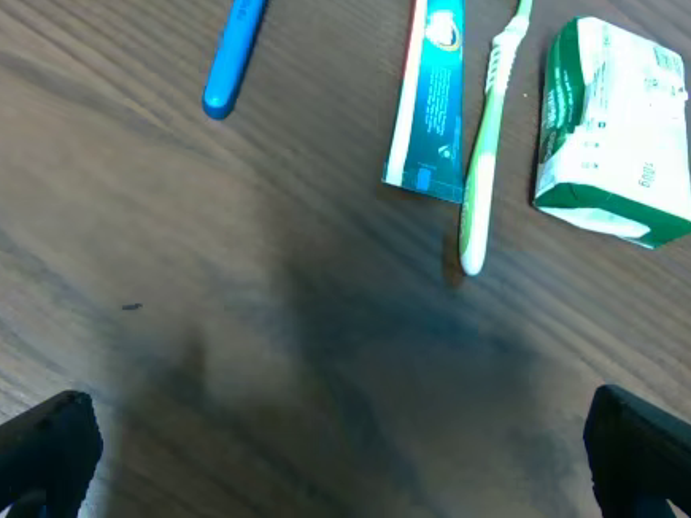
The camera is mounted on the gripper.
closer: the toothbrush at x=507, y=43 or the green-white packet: the green-white packet
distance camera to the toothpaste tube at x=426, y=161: 19.9cm
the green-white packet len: 8.5cm
